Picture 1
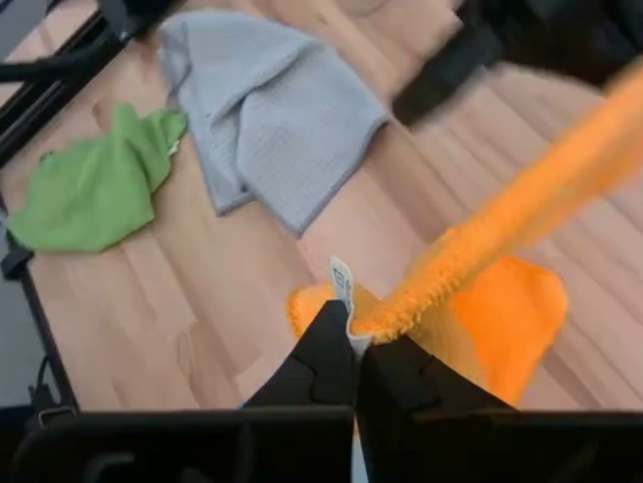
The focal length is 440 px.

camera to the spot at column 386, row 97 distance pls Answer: That's 46.9 cm.
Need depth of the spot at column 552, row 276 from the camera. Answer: It's 37.0 cm away.
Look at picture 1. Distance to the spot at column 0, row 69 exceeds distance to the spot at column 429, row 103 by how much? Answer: 36.6 cm farther.
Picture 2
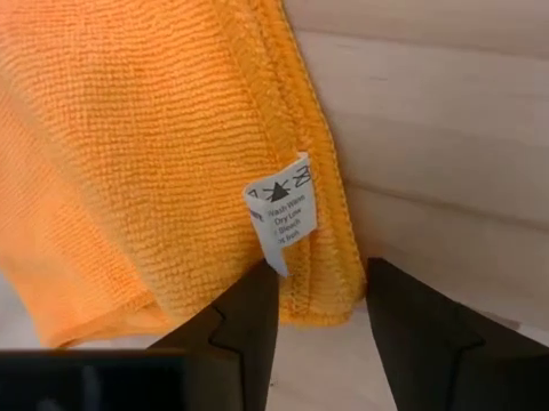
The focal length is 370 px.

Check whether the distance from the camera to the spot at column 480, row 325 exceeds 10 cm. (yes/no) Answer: No.
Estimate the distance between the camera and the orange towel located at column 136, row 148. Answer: Maybe 11.2 cm.
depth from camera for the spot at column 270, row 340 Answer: Approximately 8.7 cm.
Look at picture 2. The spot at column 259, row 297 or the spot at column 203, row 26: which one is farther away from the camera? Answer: The spot at column 203, row 26 is the farther one.
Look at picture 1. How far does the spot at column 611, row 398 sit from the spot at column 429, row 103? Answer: 30.7 cm or so.
